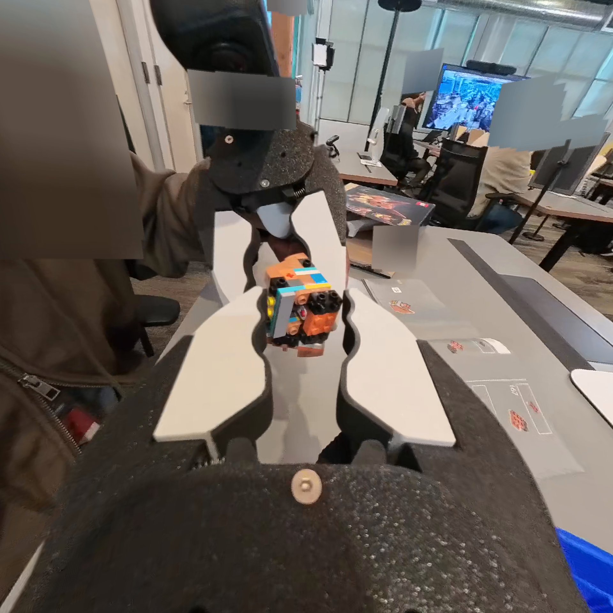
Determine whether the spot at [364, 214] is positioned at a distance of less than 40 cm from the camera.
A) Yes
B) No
B
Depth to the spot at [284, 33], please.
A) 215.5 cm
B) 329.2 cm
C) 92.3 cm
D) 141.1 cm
A
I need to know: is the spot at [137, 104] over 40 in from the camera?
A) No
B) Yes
B
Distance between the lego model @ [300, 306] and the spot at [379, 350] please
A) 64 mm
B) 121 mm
A
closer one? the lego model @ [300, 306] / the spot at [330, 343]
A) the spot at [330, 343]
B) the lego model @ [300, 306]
B
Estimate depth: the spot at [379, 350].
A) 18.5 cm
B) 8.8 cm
B
